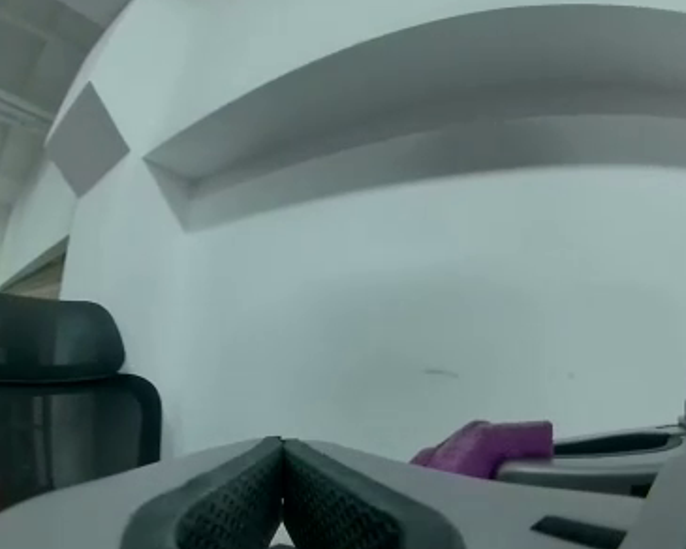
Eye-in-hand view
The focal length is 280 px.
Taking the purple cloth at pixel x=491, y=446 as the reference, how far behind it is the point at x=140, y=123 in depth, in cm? By about 46 cm.
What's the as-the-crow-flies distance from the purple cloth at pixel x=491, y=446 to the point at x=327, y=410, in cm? That's roughly 39 cm.
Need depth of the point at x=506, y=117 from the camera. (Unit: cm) Maybe 46 cm.
